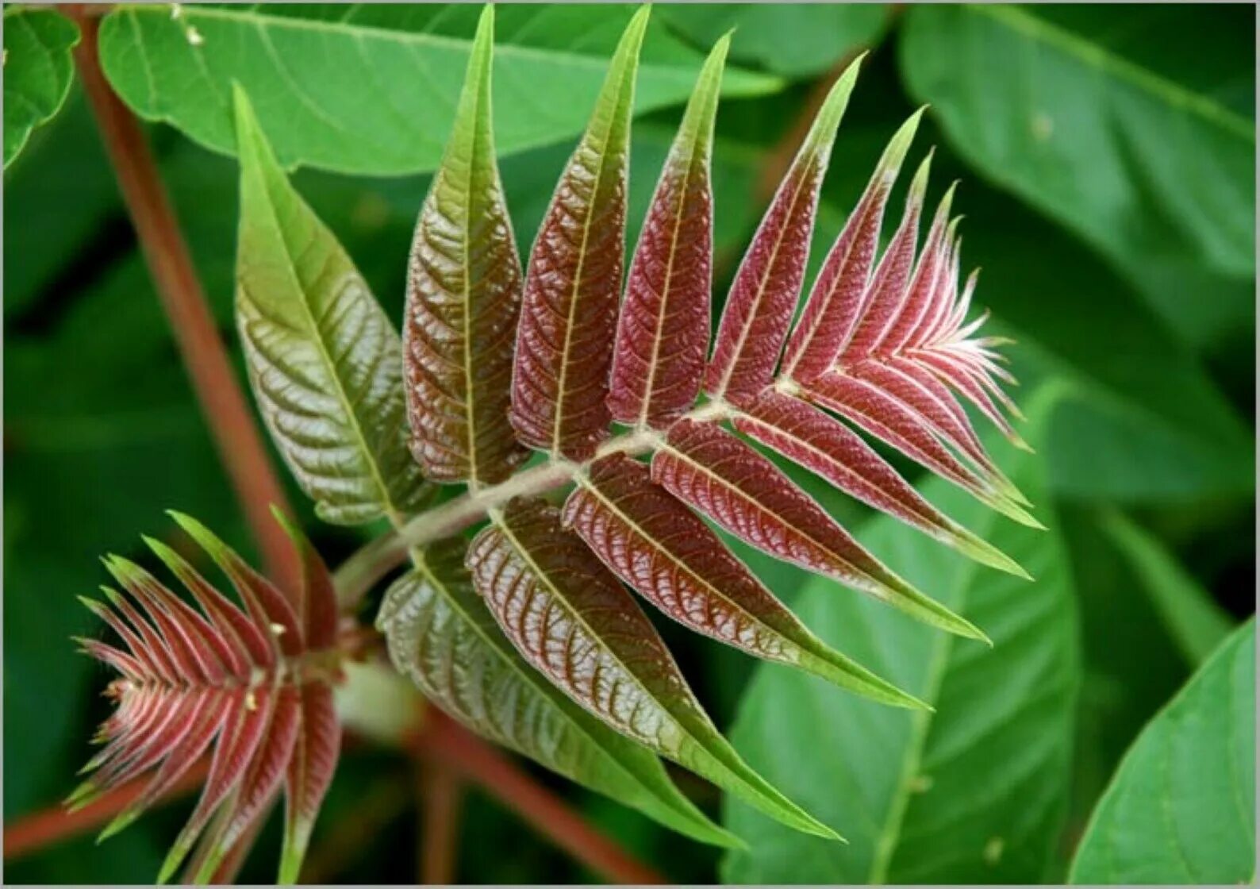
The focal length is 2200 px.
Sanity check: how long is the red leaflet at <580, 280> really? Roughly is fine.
4 centimetres
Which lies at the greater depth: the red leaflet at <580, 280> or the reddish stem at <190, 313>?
the reddish stem
